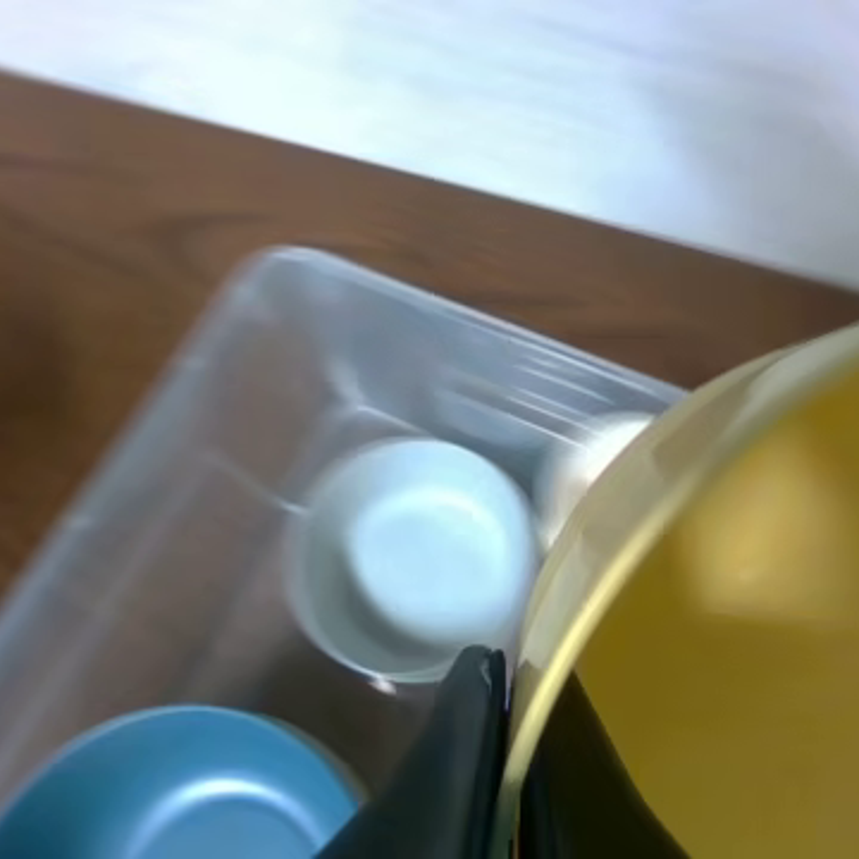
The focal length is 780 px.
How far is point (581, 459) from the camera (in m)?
0.329
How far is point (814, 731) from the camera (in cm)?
14.7
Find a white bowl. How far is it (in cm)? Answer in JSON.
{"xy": [411, 569], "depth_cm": 42.4}
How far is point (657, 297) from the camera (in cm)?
50.2
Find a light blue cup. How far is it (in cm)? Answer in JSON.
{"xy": [184, 783], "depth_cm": 34.7}
